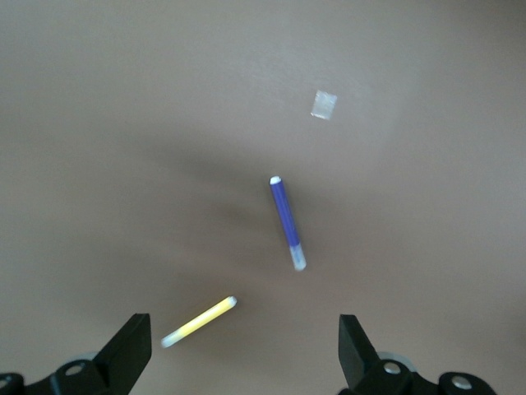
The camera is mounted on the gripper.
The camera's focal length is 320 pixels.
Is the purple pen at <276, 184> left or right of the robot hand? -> right
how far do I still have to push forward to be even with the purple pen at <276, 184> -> 254 millimetres
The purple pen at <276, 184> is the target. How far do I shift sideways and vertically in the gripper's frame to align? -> 24 millimetres to the right; 61 millimetres up
